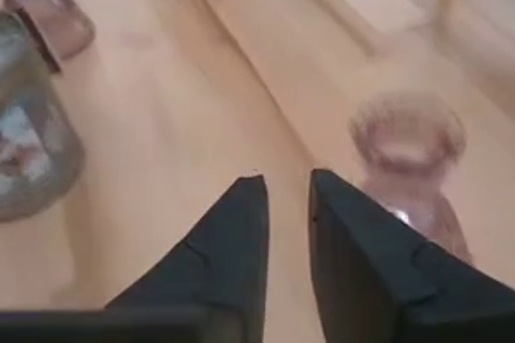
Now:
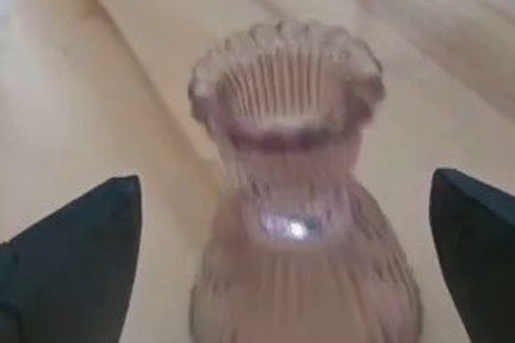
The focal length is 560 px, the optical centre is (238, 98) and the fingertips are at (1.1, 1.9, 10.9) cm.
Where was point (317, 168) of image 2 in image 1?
[420, 184]
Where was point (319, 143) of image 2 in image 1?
[423, 166]
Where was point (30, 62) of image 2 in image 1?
[178, 77]
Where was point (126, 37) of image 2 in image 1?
[253, 64]
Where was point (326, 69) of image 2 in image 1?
[426, 120]
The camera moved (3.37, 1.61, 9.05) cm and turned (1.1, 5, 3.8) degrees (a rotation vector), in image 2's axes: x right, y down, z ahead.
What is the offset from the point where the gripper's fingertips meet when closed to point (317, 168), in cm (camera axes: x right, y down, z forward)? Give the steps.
Same point in image 1: (420, 184)
Lens distortion: small
With the camera's turn undone = (420, 184) rotated by (-1.1, -5, -3.8) degrees = (373, 182)
Shift in x = 373 - 317 = 56 px
Pixels from centre = 373 - 238 = 135 px
Depth = (focal length * move right - pixels from centre * move ahead) / shift = (560 * 3.37 - 135 * 9.05) / 56 = (1887.2 - 1221.75) / 56 = 665.45 / 56 = 11.9 cm
Right of the camera = (x - centre x) * depth / focal length = (317 - 238) * 11.9 / 560 = 1.7 cm
Down from the camera = (y - centre y) * depth / focal length = (168 - 98) * 11.9 / 560 = 1.5 cm
Offset = (right, down, depth) - fingertips = (1.7, 1.5, 11.9) - (1.1, 1.9, 10.9) = (0.6, -0.4, 1.0) cm
Between the fingers? maybe
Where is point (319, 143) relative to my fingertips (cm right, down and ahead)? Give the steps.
Same point in image 1: (423, 166)
Lens distortion: small
With the camera's turn undone = (423, 166) rotated by (-1.1, -5, -3.8) degrees = (375, 165)
Shift in x = 375 - 319 = 56 px
Pixels from centre = 375 - 238 = 137 px
Depth = (focal length * move right - pixels from centre * move ahead) / shift = (560 * 3.37 - 137 * 9.05) / 56 = (1887.2 - 1239.85) / 56 = 647.35 / 56 = 11.6 cm
Right of the camera = (x - centre x) * depth / focal length = (319 - 238) * 11.6 / 560 = 1.7 cm
Down from the camera = (y - centre y) * depth / focal length = (143 - 98) * 11.6 / 560 = 0.9 cm
Offset = (right, down, depth) - fingertips = (1.7, 0.9, 11.6) - (1.1, 1.9, 10.9) = (0.6, -1.0, 0.7) cm
Between the fingers? maybe
